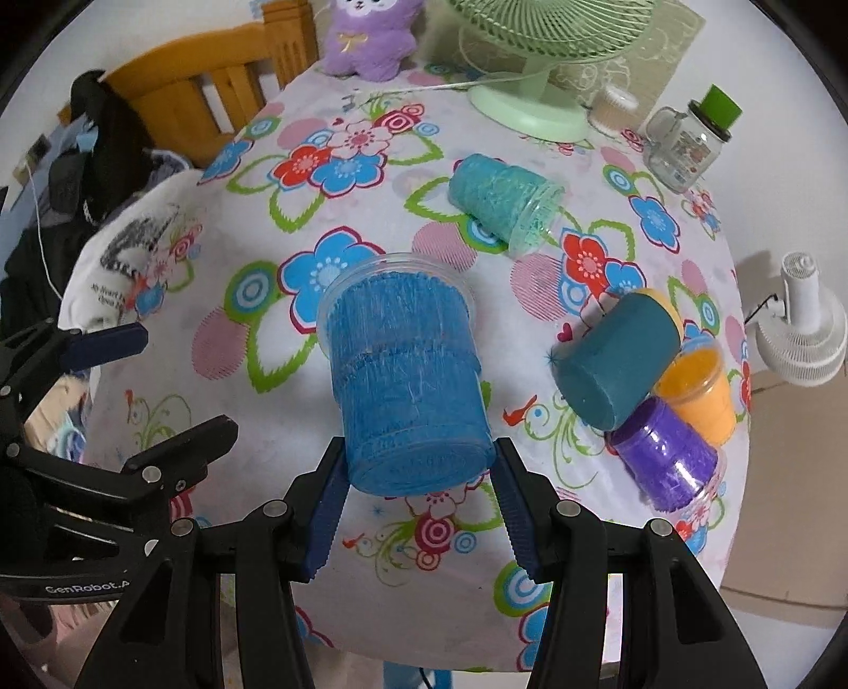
Whats the length of the blue cup at 403,382 9 cm
what depth is the floral tablecloth at 370,535 at 20 cm
Ignore everything else; how wide is the blue cup at 403,382? 5 cm
How far is the blue cup at 403,382 to the teal cup at 504,204? 18 cm
